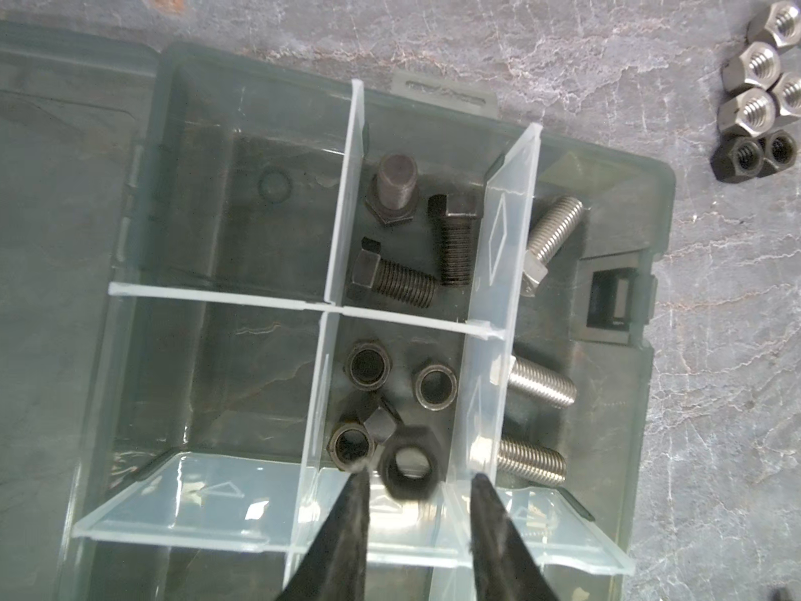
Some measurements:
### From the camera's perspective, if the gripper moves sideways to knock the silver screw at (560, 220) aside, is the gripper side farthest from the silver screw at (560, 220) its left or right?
left

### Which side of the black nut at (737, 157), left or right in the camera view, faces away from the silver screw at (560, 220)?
right

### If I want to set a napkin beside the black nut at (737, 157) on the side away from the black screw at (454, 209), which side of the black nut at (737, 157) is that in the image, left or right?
right

